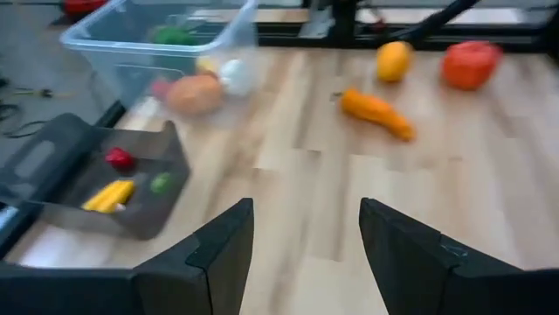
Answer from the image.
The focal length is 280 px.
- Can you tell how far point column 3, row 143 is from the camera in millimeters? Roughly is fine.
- 1825 mm from the camera.
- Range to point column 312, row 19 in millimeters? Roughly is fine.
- Somewhere near 619 mm.
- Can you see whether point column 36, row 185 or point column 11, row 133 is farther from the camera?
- Point column 11, row 133 is farther.
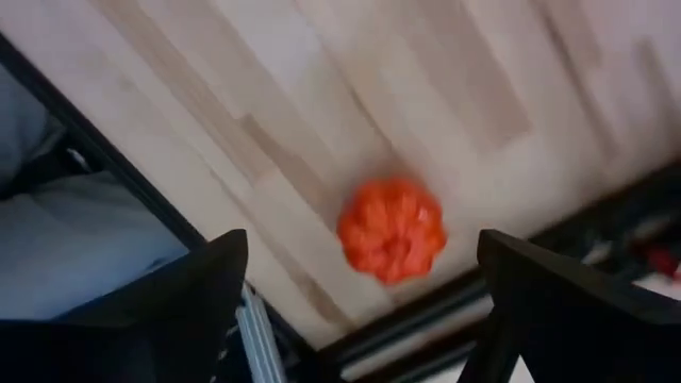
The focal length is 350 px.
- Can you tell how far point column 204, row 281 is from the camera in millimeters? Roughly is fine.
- 79 mm from the camera.
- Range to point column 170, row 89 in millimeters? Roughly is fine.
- Somewhere near 268 mm.
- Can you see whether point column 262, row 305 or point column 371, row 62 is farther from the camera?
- Point column 262, row 305 is farther.
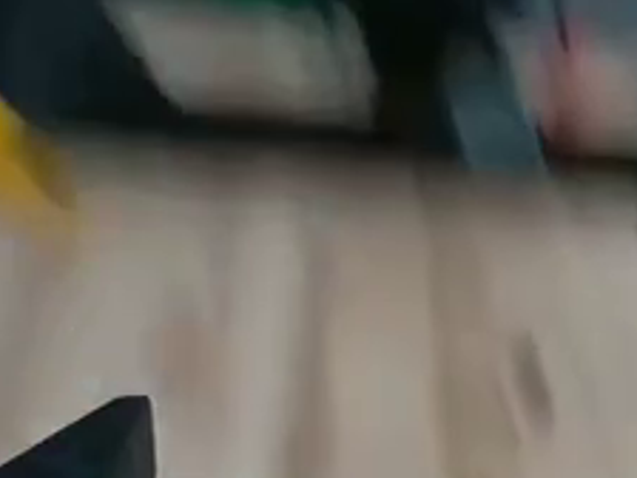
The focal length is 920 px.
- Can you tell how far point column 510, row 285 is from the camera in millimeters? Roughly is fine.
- 500 mm from the camera.
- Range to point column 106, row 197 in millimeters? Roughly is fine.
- Somewhere near 532 mm.
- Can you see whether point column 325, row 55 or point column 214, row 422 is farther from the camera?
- Point column 325, row 55 is farther.
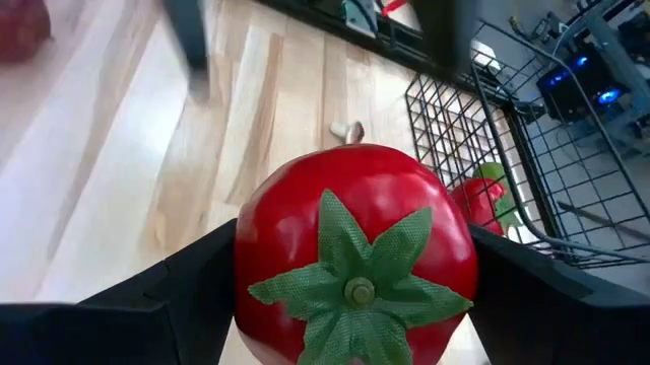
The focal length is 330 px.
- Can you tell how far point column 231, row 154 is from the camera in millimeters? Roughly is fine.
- 298 mm from the camera.
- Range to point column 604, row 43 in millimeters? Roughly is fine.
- Somewhere near 2644 mm.
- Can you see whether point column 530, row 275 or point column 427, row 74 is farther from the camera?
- Point column 427, row 74 is farther.
